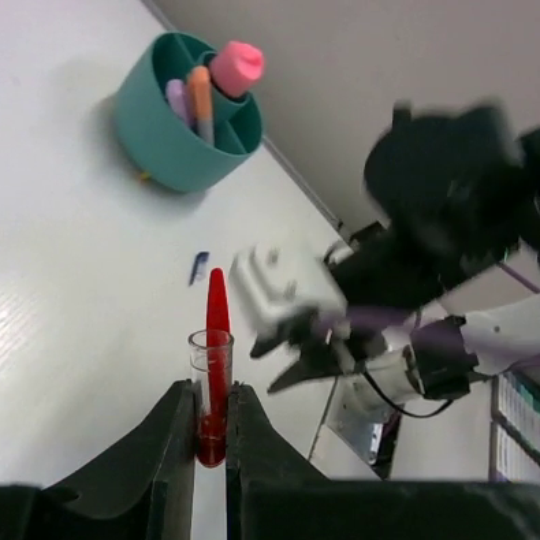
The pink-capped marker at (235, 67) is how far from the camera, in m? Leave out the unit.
0.498
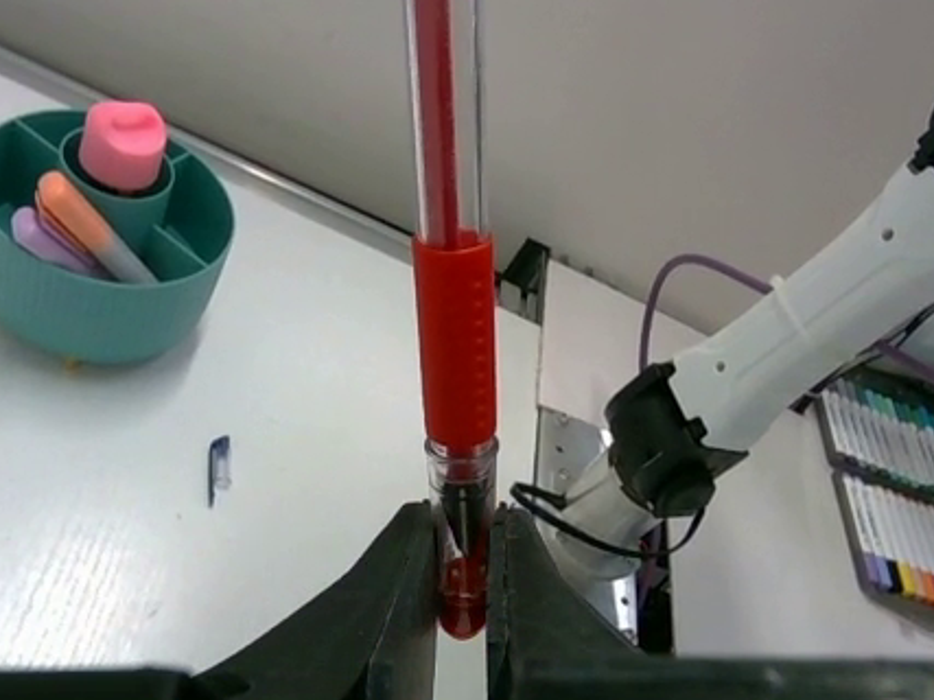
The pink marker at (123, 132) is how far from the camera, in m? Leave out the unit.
0.465
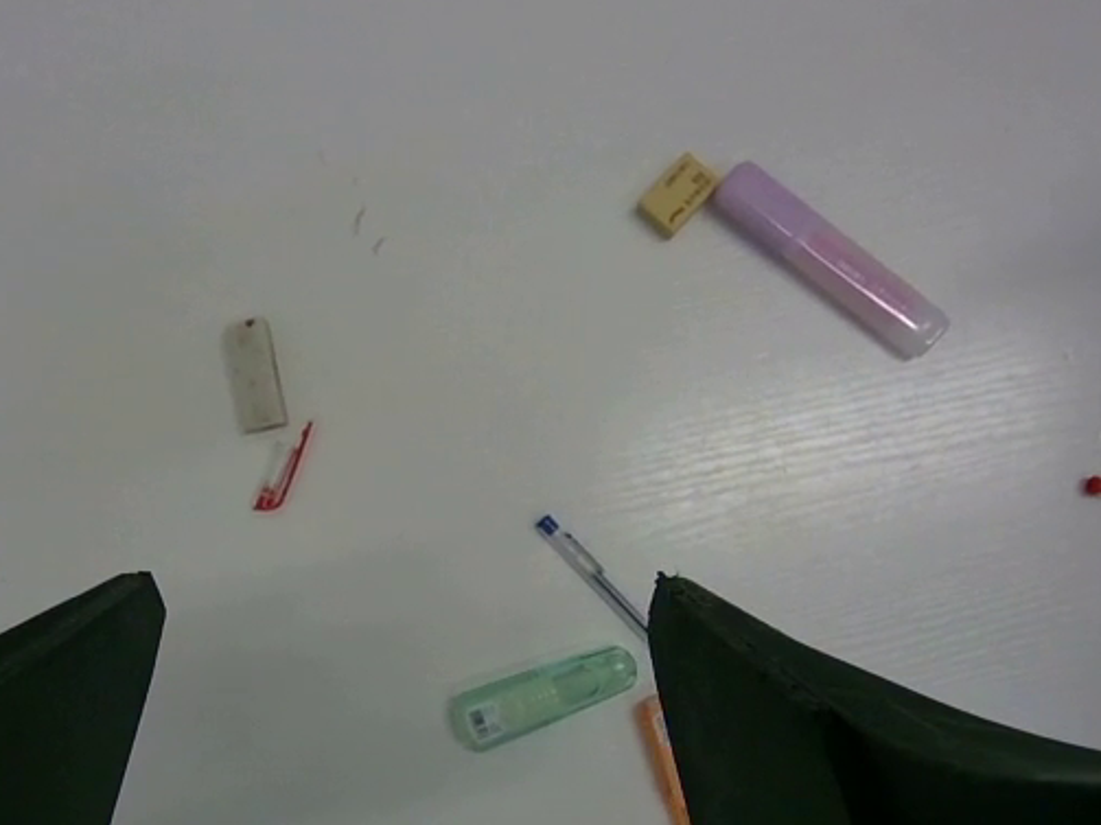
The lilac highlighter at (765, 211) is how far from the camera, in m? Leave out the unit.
0.392
